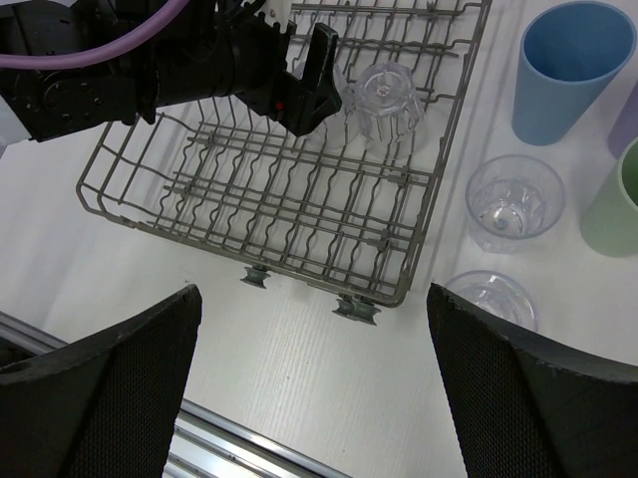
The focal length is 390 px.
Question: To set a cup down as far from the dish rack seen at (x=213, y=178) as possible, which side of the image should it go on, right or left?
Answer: Right

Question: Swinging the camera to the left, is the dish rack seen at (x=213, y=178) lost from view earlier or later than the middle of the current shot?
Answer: Later

